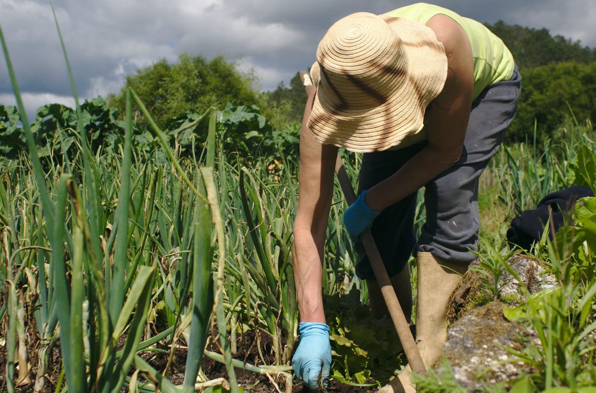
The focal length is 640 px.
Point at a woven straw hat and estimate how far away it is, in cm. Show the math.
Pixel: (375, 82)
Edges: (325, 142), (421, 23)
Span in pixels = sqrt((421 - 325)**2 + (142 - 23)**2) = 153 px
True span ~ 36.4 cm
Depth = focal length * true span / span in pixels = 640 * 36.4 / 153 = 152.3 cm
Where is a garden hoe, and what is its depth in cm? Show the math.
Pixel: (376, 264)
Edges: (302, 71), (421, 374)
Span in pixels = sqrt((421 - 302)**2 + (374 - 71)**2) = 326 px
True span ~ 84.9 cm
Depth = focal length * true span / span in pixels = 640 * 84.9 / 326 = 166.7 cm
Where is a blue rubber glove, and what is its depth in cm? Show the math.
Pixel: (359, 217)
Edges: (352, 240), (365, 190)
Span in pixels = sqrt((365 - 352)**2 + (240 - 190)**2) = 52 px
True span ~ 15.0 cm
Depth = focal length * true span / span in pixels = 640 * 15.0 / 52 = 184.6 cm
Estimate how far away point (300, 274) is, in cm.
172.0
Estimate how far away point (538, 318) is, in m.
1.15
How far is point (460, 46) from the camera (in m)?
1.61
